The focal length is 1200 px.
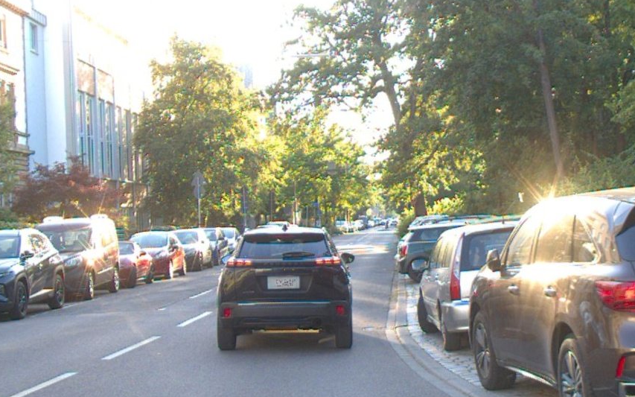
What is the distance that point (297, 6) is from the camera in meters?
77.4

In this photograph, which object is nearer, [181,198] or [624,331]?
[624,331]

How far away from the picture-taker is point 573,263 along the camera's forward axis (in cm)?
873

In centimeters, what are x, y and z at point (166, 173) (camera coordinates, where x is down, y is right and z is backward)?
(-142, -924, -7462)

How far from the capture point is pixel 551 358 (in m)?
9.20

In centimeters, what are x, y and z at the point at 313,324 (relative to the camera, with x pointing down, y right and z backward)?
(148, -4, -1492)

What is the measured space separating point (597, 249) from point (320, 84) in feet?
221

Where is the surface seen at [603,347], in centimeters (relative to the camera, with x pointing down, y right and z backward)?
(93, 187, -776)

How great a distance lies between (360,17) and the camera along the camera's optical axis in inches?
2981

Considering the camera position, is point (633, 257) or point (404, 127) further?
point (404, 127)

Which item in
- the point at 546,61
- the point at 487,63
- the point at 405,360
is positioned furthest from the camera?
the point at 546,61

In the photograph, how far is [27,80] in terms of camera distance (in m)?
62.7

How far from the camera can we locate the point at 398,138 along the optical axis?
249 feet

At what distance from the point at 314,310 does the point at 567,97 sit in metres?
22.4

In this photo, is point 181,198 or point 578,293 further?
point 181,198

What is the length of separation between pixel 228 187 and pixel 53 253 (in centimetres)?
4836

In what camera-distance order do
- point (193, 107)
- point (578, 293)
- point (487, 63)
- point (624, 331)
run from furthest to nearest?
1. point (193, 107)
2. point (487, 63)
3. point (578, 293)
4. point (624, 331)

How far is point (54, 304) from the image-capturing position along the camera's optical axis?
25.5 metres

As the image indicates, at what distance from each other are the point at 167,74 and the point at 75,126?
33.4ft

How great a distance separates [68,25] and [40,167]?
14339 millimetres

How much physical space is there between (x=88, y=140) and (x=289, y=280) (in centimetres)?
5525

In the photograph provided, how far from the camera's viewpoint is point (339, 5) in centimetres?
7923

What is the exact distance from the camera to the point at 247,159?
245 feet
